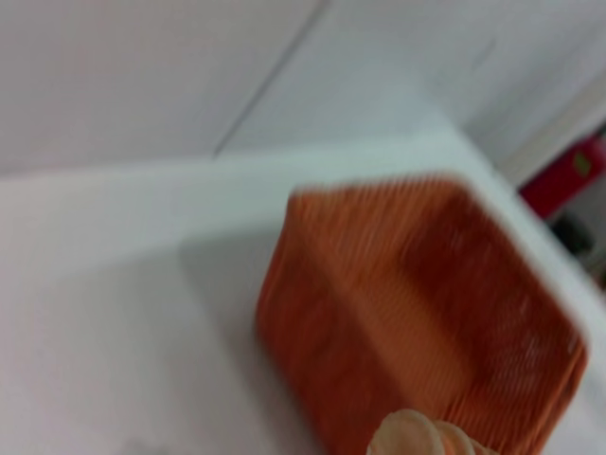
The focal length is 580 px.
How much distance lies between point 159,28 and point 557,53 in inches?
26.44

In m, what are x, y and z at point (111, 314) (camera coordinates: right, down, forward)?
(-0.105, 0.048, 0.328)

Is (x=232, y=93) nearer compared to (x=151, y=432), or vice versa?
(x=151, y=432)

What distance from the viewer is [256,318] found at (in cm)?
38.5

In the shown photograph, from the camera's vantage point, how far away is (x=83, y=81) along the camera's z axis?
322 mm

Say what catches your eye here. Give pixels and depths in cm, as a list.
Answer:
- basket (417,303): 50.9 cm

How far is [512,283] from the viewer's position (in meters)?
0.47

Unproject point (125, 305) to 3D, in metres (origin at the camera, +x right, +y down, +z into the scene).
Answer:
(-0.099, 0.044, 0.336)

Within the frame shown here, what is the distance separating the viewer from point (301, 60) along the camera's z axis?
446mm

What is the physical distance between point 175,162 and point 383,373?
0.24 meters

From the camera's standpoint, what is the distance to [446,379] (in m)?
0.47

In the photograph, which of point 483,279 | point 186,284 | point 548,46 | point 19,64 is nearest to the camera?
point 19,64

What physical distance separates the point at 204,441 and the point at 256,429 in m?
0.04

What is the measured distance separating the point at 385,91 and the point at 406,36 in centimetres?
7.3

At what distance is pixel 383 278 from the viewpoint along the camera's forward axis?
0.50m

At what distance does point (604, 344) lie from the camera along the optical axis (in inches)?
27.20

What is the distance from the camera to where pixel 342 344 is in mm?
316

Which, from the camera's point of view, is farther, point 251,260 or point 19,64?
point 251,260
